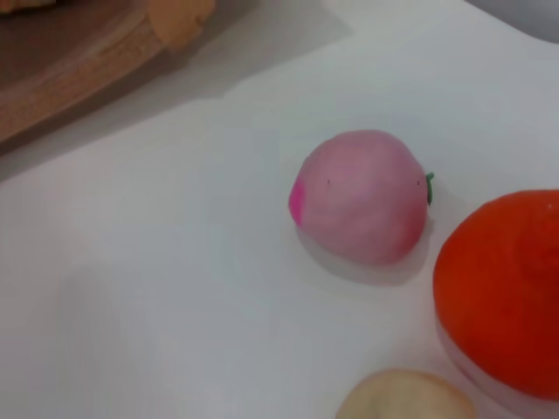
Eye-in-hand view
3D distance between point (348, 38) and point (515, 50) (centimeters)	11
farther target (point (515, 50), point (541, 361))	point (515, 50)
far object point (369, 234) vs point (250, 60)	point (250, 60)
point (348, 38) camera range (centimeters)	36
depth at point (137, 179) (centimeters)	30
depth to point (244, 52) (centimeters)	36
estimated 3D distance, point (250, 60) to point (369, 234) (centimeters)	18
line length point (137, 179) to point (541, 361) (centimeters)	22
